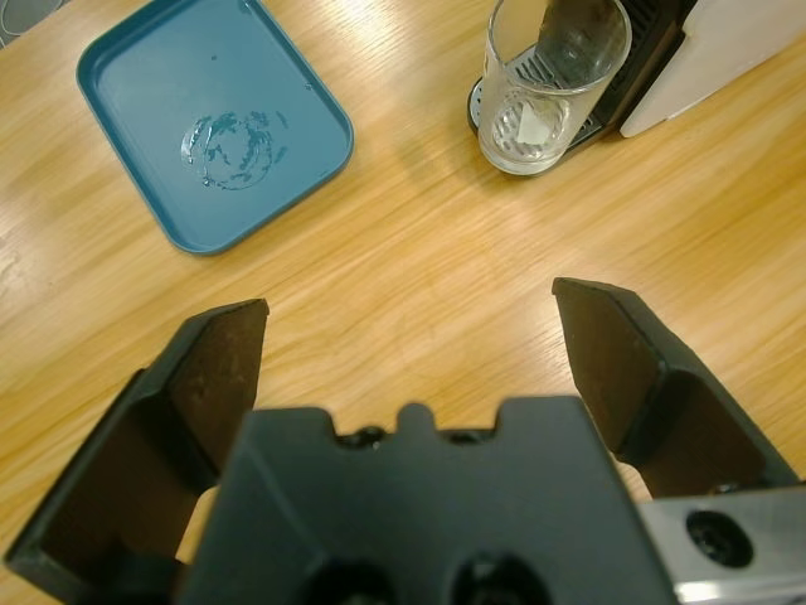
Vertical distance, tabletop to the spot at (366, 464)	22.8 centimeters.
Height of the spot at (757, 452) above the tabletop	21.6 centimeters.
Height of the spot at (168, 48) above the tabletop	0.0 centimeters.
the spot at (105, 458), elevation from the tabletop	21.8 centimeters.
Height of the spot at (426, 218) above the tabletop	0.0 centimeters.
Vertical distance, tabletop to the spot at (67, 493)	22.4 centimeters.
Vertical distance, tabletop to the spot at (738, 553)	22.9 centimeters.
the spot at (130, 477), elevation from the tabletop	21.2 centimeters.
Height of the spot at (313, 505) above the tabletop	23.2 centimeters.
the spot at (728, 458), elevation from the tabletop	21.1 centimeters.
